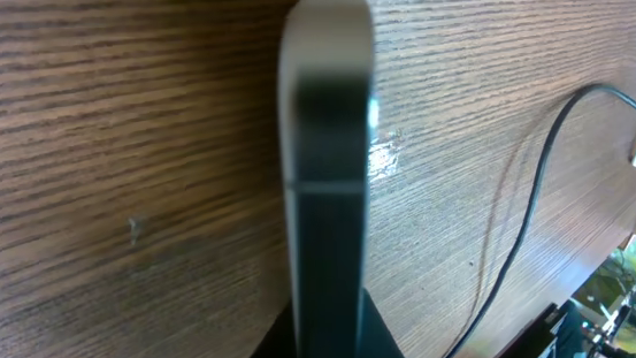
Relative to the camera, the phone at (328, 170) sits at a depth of 5 centimetres.
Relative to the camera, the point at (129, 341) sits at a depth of 11 centimetres.
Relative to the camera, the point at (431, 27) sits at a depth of 12 centimetres.
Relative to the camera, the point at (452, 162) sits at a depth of 17 centimetres.
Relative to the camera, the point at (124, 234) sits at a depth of 9 centimetres.
